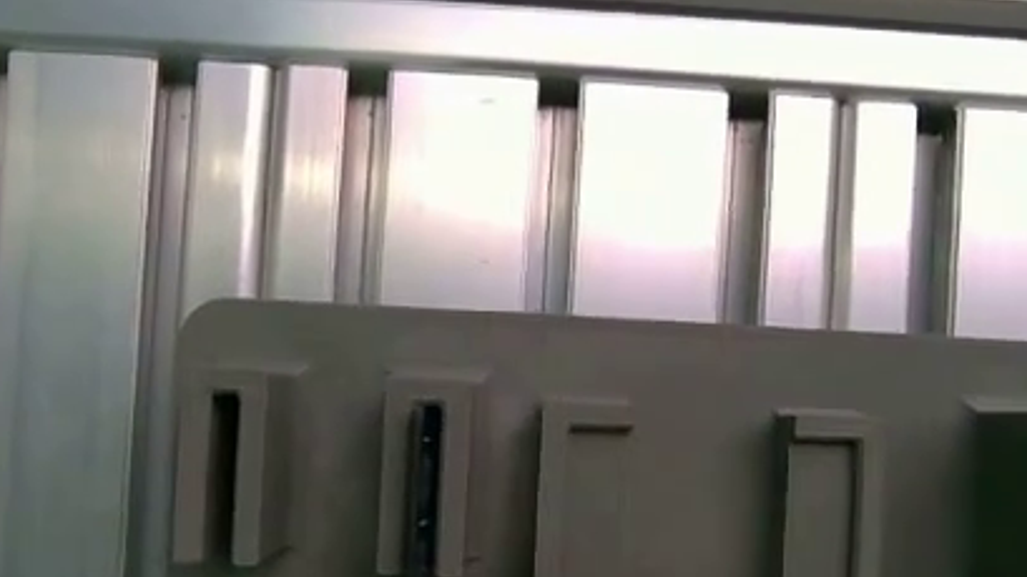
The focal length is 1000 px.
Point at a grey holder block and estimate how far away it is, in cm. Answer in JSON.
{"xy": [832, 460], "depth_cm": 19.0}
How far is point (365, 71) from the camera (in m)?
0.204
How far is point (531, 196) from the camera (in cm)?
20.4
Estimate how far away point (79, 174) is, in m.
0.202
